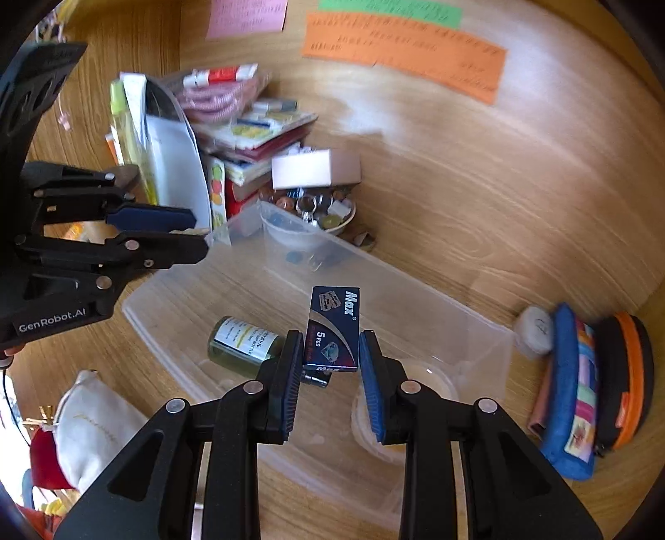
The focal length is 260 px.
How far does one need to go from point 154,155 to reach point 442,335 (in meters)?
0.40

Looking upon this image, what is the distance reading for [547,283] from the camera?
225mm

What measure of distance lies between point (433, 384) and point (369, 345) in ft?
0.24

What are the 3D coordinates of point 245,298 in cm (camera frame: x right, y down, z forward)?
(-8.3, 2.3, 25.1)

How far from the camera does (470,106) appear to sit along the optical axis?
6.78 inches

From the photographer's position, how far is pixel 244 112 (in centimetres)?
22.5

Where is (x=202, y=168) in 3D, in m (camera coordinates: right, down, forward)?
(-0.127, -0.110, 0.222)

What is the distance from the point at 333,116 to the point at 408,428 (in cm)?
29.4

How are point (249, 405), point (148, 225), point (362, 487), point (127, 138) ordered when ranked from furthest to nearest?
point (127, 138)
point (362, 487)
point (148, 225)
point (249, 405)

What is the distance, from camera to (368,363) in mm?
95

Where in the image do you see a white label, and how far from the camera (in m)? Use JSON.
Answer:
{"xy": [243, 343], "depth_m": 0.173}

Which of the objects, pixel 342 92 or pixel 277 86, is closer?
pixel 342 92

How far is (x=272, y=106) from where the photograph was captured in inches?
9.03

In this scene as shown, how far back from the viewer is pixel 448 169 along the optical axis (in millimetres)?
227

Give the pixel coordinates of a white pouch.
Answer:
[96,424]

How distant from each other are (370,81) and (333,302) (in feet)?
0.74

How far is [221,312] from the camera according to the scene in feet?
0.78

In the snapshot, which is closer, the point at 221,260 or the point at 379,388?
the point at 379,388

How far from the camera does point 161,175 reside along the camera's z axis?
0.914 feet
